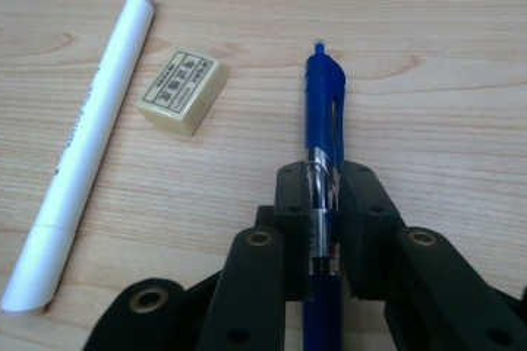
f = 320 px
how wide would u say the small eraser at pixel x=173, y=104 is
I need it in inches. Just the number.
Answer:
0.9
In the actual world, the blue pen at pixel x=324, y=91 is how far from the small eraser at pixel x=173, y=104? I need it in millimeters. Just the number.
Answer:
58
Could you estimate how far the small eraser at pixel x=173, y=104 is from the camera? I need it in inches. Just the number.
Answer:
4.8
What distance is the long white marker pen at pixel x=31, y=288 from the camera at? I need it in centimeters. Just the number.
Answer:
9.9
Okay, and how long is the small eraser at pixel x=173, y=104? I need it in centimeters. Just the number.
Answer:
3.4
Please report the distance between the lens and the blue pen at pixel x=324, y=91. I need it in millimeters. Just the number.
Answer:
109
